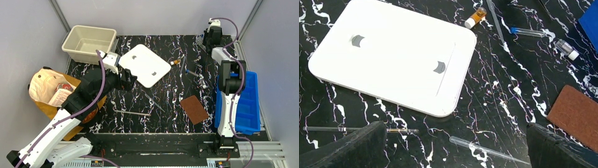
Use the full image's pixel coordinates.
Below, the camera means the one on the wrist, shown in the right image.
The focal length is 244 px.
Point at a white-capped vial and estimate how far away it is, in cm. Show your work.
Position in the image: (564, 48)
Opposite edges: (557, 42), (575, 58)
Span in pixels = √((575 − 557)² + (58 − 42)²) = 24 px
Physical span ≈ 5.7 cm
Depth = focal length × physical span / span in pixels = 244 × 5.7 / 24 = 57.9 cm
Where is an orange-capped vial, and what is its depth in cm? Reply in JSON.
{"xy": [475, 17], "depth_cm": 56.8}
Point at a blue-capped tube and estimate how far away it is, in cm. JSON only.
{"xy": [528, 32], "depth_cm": 58.2}
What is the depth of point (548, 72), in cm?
54.2
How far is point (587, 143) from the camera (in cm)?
47.1
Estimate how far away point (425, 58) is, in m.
0.51
